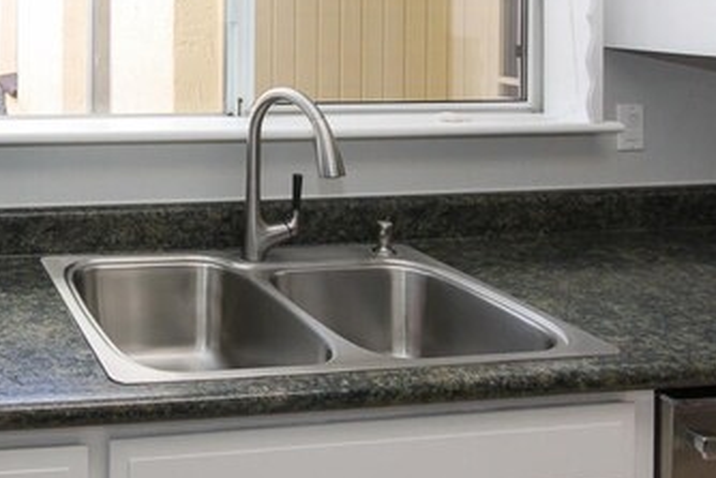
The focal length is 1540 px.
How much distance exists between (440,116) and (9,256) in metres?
0.85

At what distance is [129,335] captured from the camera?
259 centimetres

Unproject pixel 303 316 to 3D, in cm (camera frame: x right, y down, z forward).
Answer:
(-8, 11, 225)

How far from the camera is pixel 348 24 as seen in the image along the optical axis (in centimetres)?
292

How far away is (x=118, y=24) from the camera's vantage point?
2.82 m

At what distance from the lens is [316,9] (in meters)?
2.89

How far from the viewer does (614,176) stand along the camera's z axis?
297cm

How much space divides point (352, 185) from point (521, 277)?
1.45ft

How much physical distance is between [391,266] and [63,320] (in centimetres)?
63

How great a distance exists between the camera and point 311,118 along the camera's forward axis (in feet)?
7.85

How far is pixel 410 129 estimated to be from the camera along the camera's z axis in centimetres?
280

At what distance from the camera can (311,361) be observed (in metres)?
2.18

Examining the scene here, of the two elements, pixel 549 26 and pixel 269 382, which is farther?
pixel 549 26

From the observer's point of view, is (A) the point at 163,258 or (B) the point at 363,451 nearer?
(B) the point at 363,451

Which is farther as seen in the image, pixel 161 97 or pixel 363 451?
pixel 161 97

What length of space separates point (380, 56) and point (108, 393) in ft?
4.25

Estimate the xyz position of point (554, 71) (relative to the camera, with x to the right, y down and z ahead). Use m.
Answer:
(0.38, -0.32, 2.94)

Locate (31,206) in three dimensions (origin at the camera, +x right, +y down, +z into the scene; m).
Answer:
(-0.56, -0.06, 2.68)

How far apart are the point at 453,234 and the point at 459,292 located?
40 cm

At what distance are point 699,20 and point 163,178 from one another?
3.17ft

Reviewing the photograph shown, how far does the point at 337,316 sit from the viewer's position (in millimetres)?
2619
